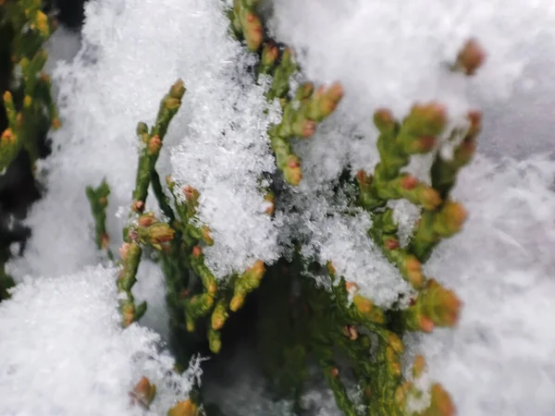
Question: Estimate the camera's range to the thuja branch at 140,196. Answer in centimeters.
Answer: 9.3 centimeters

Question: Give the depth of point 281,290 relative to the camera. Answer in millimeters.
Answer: 104 millimeters

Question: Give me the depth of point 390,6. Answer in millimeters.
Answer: 81 millimeters

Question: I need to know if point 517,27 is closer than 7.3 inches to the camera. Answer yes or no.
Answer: yes

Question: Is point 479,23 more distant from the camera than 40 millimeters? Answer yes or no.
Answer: yes

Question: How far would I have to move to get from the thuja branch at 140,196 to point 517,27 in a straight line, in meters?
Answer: 0.046 meters

